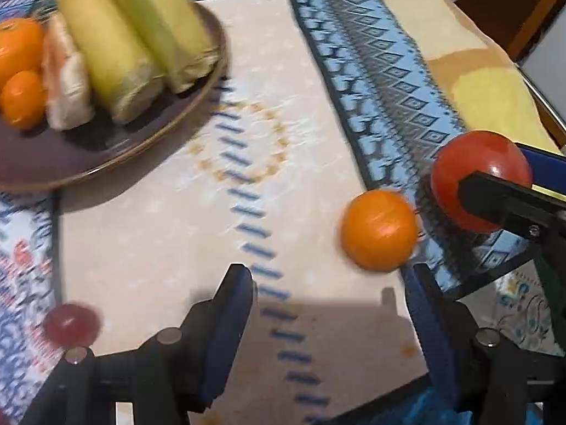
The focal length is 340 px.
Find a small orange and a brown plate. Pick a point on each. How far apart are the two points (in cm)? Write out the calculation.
Small orange: at (379, 226), depth ≈ 14.2 cm
Brown plate: at (78, 149), depth ≈ 13.9 cm
Difference in the image plane ≈ 15.7 cm
Depth difference = 14.2 - 13.9 = 0.3 cm
Straight-line distance = sqrt(difference in the image plane^2 + depth difference^2) = sqrt(15.7^2 + 0.3^2) = 15.7 cm
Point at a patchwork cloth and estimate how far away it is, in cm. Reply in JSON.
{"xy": [358, 114], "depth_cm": 20.1}
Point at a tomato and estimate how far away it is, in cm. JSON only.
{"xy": [486, 152], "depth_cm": 13.3}
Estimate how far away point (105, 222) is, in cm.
13.5
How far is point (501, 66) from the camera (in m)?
0.280
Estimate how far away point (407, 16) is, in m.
0.265
